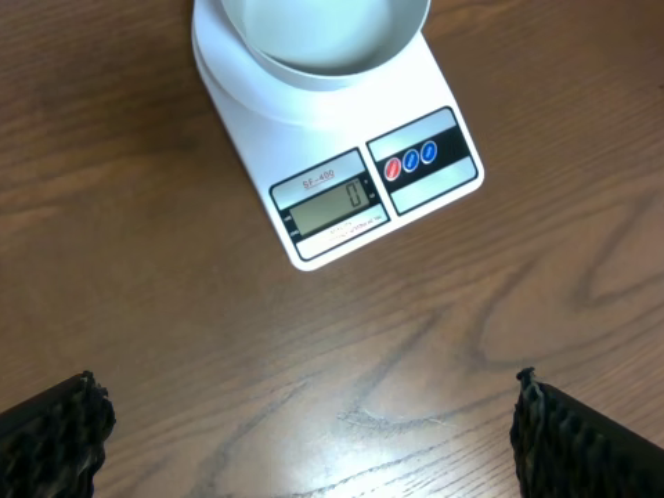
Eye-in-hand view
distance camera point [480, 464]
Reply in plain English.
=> 32.2 cm from the camera.
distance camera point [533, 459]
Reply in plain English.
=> 9.6 cm from the camera.
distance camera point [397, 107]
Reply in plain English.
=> 31.0 cm from the camera.
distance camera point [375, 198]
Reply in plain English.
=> 30.9 cm from the camera.
